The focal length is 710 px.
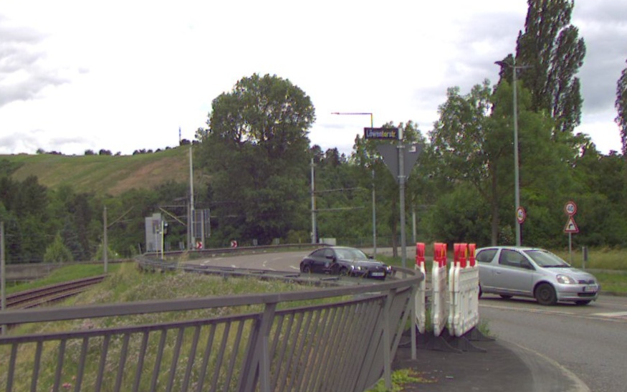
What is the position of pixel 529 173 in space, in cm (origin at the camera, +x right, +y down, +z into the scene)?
(1091, -108, 3927)

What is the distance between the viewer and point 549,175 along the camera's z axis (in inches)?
1615

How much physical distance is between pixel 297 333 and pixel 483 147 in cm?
3049

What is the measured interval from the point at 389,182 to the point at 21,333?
26237 mm

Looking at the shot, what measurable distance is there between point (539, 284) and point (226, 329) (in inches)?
378

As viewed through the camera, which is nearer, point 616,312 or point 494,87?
point 616,312

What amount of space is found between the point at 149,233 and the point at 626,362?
42550mm

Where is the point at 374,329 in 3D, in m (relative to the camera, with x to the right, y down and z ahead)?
(0.52, 1.14, 6.45)

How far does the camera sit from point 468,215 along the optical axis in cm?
5568

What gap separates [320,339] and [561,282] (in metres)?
10.7

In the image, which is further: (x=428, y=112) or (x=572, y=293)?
(x=428, y=112)

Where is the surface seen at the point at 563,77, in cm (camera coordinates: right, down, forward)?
(2508, -1155, 7918)

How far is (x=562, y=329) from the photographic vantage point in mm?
13004

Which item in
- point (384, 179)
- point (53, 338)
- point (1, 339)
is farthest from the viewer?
point (384, 179)

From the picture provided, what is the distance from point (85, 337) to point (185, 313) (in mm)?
3524

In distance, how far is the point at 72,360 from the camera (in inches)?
704

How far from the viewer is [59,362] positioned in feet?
58.5

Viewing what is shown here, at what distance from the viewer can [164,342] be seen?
14.4m

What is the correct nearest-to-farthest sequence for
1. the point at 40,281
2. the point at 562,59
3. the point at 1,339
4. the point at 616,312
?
the point at 616,312
the point at 1,339
the point at 40,281
the point at 562,59

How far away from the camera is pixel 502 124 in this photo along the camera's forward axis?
3848 cm

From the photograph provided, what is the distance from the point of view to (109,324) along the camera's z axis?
57.5ft

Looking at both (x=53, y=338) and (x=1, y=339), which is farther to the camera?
(x=1, y=339)

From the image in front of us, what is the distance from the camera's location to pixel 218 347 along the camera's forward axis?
11229 millimetres
